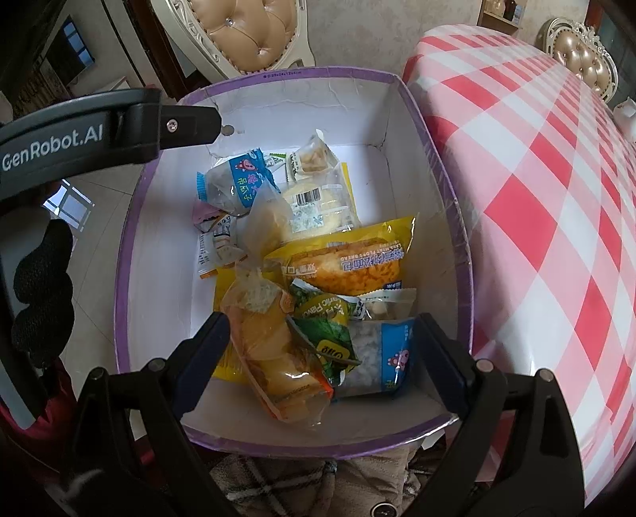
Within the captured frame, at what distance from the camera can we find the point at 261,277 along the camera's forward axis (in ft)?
0.667

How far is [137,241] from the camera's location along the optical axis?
0.533 ft

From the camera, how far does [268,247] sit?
0.229m

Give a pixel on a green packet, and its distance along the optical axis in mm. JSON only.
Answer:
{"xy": [326, 330], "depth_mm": 172}

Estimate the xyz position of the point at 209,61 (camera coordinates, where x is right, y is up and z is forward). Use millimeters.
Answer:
(-209, 351, 322)

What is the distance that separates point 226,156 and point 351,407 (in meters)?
0.331

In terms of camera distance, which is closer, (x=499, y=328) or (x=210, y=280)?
(x=499, y=328)

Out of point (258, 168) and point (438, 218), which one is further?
point (258, 168)

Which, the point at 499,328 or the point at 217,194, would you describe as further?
the point at 217,194

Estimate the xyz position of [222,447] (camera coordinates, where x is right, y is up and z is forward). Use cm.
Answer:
(-5.9, -11.9, 10.2)

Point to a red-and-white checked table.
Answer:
(537,199)

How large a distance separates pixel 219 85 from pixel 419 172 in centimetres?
22.3

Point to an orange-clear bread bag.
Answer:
[274, 358]

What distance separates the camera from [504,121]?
15.7 centimetres

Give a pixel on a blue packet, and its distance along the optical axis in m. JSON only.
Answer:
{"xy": [382, 358], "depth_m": 0.172}

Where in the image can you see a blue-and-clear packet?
(239, 179)

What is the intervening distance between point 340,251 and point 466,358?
0.146 m

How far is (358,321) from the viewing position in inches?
7.57

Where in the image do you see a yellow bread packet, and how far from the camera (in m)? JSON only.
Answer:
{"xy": [350, 263], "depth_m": 0.201}

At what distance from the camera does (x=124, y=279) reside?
0.142 m

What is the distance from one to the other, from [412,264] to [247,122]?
24.7 centimetres

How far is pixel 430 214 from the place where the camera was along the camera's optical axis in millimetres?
175

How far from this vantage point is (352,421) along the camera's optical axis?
0.140 m
